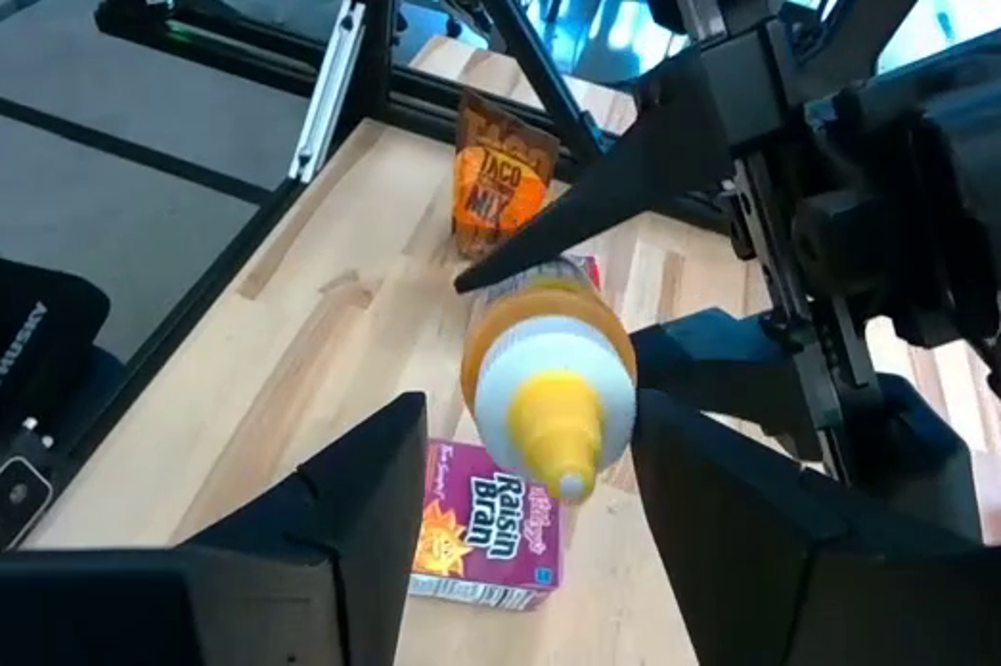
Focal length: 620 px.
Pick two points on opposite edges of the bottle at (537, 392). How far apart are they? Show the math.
True size ≈ 3.2 cm
Edges: (475, 419), (632, 353)
Size in pixels = √((632 − 475)² + (419 − 353)²) = 170 px
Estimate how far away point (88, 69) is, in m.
1.885
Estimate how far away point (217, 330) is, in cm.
41.5
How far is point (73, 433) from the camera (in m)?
0.348
